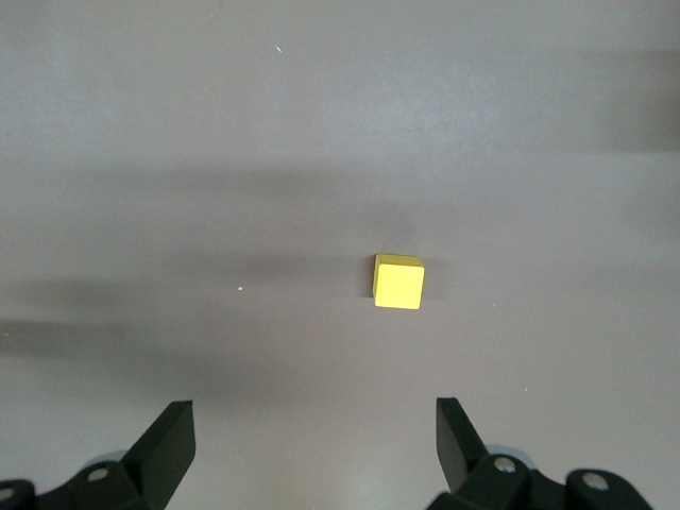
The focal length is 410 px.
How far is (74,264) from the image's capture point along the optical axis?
19.69 inches

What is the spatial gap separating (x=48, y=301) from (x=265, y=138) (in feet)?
1.132

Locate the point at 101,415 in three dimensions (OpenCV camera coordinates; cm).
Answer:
(-32.9, 21.8, 55.6)

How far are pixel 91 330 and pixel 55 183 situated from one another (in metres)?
0.188

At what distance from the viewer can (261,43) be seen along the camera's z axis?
433 millimetres

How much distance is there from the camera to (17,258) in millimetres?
499

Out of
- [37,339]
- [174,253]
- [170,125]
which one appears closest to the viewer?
[170,125]

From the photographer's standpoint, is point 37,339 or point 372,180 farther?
point 37,339

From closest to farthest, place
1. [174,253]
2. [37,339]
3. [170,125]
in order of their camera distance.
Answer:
[170,125]
[174,253]
[37,339]

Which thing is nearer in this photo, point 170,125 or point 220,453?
point 170,125

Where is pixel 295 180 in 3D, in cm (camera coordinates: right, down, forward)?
(-5.3, -8.7, 47.0)

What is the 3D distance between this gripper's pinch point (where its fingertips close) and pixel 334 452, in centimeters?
45.3

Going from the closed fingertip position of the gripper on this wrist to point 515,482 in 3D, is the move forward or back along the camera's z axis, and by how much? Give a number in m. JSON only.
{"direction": "back", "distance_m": 0.067}

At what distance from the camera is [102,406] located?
552 millimetres

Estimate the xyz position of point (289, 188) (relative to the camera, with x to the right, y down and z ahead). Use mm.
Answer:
(-61, -78, 472)

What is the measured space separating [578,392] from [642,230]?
0.727ft

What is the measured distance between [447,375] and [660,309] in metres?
0.272

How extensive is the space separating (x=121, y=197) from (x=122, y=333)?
17.5 centimetres

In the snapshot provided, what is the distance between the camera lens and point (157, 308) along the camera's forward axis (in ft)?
1.685

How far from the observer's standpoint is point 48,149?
0.464 meters

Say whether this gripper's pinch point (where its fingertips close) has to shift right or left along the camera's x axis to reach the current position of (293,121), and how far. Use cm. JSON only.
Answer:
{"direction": "left", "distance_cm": 4.3}

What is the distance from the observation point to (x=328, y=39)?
0.431 m

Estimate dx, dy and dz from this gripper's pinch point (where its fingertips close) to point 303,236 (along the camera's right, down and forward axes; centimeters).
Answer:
(-3.6, -8.4, 32.3)

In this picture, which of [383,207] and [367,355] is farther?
[367,355]

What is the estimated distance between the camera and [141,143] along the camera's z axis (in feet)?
1.514

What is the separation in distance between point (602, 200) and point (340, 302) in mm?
328

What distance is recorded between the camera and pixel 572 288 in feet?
1.632
